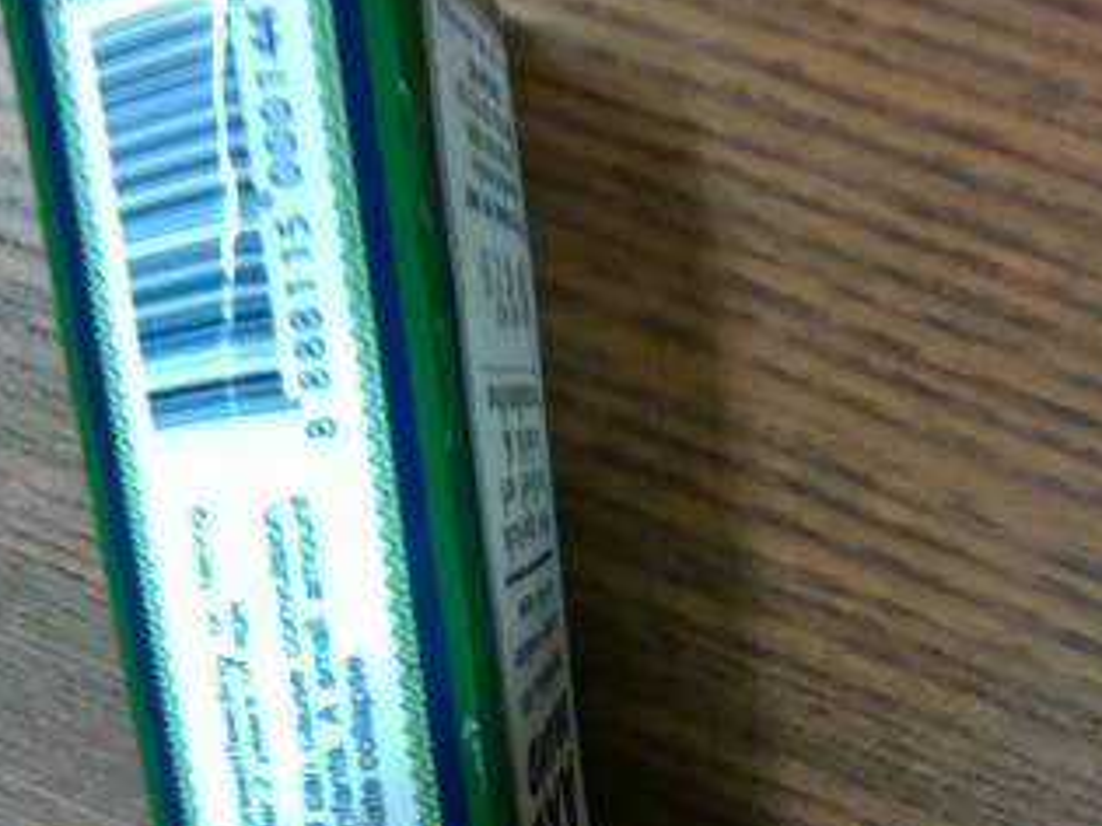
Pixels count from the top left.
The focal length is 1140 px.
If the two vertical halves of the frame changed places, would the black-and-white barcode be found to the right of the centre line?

yes

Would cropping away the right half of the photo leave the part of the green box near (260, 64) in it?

yes

